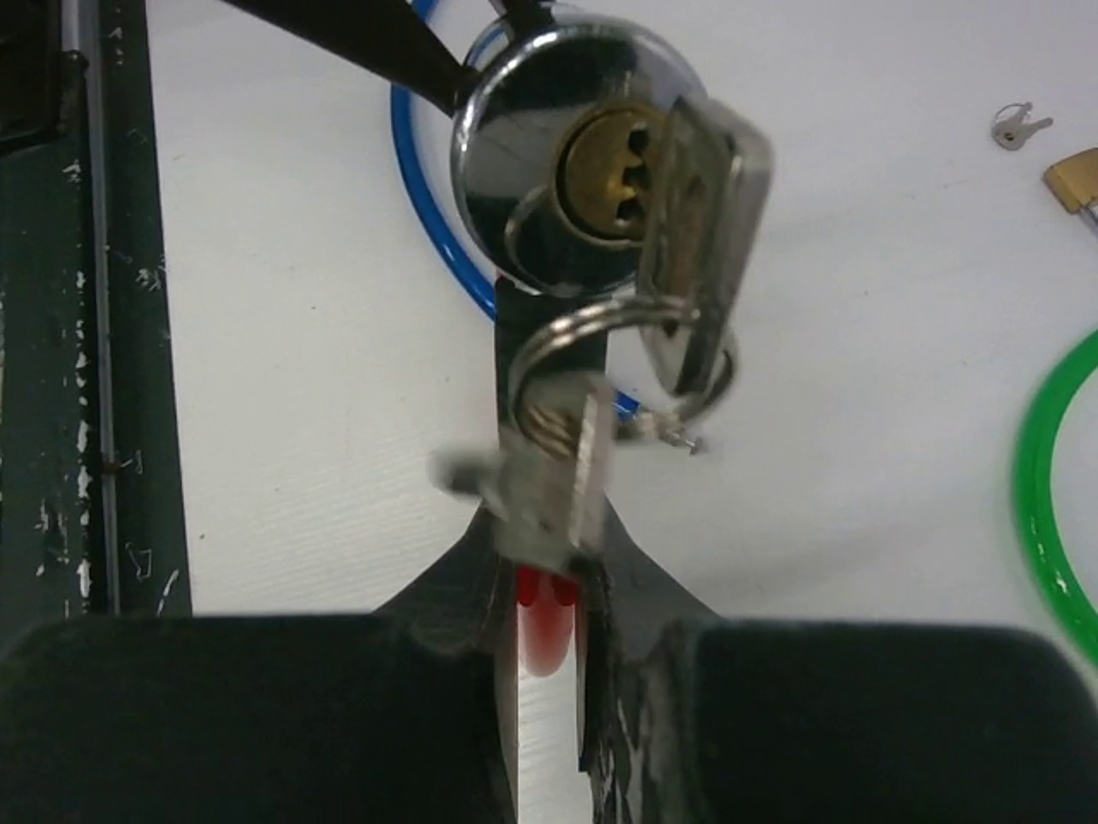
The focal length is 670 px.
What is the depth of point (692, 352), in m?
0.08
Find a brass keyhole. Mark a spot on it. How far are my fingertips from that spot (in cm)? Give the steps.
Where the fingertips would meet: pixel (551, 504), depth ≈ 14.9 cm
Brass keyhole: pixel (608, 158), depth ≈ 9.6 cm
Forward = object depth - fingertip depth = 9.6 - 14.9 = -5.3 cm
Right of the fingertips ≈ 0.8 cm
Down from the fingertips ≈ -5.6 cm
Distance = sqrt(forward^2 + right^2 + down^2) = sqrt((-5.3)^2 + 0.8^2 + (-5.6)^2) = 7.8 cm
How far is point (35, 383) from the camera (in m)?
0.33
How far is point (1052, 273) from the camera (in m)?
0.33
